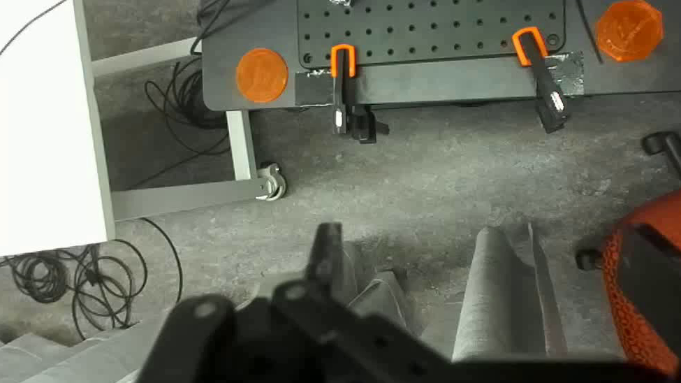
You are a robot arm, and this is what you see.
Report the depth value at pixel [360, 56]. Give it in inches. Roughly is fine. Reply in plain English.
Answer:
Relative to the camera, pixel [360, 56] sits at a depth of 24 inches.
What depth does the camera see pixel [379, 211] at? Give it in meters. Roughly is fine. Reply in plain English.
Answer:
Pixel [379, 211] sits 1.31 meters from the camera.
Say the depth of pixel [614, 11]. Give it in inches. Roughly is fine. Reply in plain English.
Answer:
From the lens, pixel [614, 11] is about 20 inches away.
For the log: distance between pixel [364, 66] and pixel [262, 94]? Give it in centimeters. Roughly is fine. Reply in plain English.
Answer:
Pixel [262, 94] lies at a distance from pixel [364, 66] of about 14 centimeters.
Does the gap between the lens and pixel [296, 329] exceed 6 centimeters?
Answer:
yes
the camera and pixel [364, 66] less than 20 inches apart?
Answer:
no
